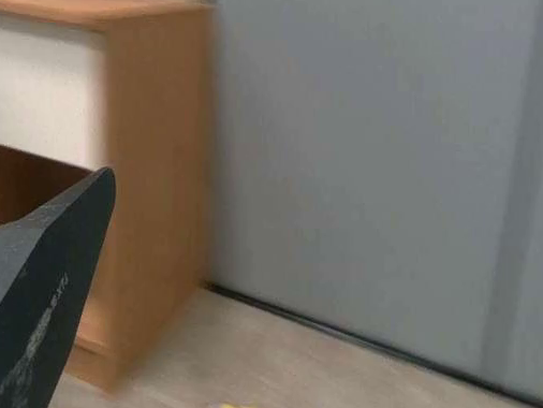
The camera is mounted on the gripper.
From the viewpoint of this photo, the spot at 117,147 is 71.9 cm away.
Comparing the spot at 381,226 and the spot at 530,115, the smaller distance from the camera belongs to the spot at 530,115.
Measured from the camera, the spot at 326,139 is 88.2 cm away.
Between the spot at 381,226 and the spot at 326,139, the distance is 14.4 cm.
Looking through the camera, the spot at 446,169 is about 81.1 cm away.
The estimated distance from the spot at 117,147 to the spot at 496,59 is 54.9 cm.
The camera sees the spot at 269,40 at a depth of 88.4 cm.
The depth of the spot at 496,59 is 74.3 cm.
